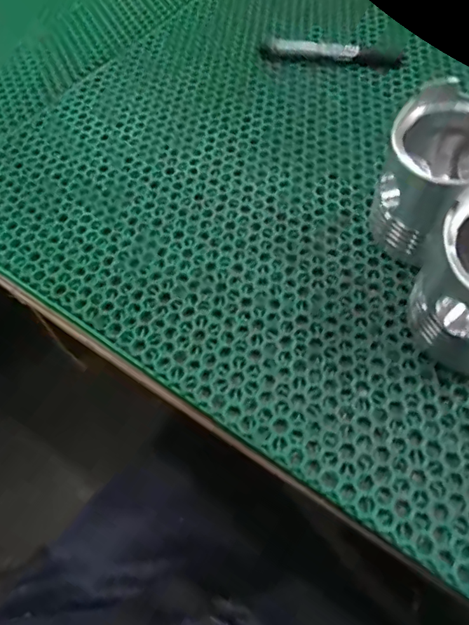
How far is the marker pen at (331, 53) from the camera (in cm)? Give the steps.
Edge pixels: (260, 46), (401, 60)
Actual size parallel to the image plane ≈ 14.7 cm
Apparent size = √((401 − 260)² + (60 − 46)²) = 142 px
Focal length ≈ 460 px
Distance from the camera = focal length × actual size ÷ apparent size = 460 × 14.7 ÷ 142 = 47.6 cm
